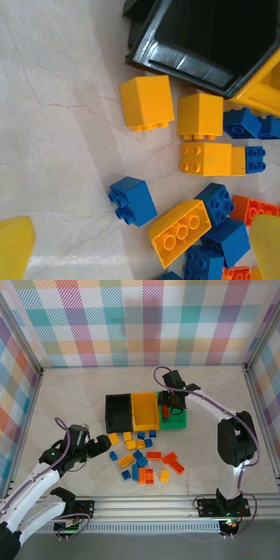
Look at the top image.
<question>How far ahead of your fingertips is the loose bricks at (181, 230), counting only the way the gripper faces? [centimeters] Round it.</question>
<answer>About 9 cm.</answer>
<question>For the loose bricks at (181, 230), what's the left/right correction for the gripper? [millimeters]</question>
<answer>Estimate: 39 mm right.</answer>
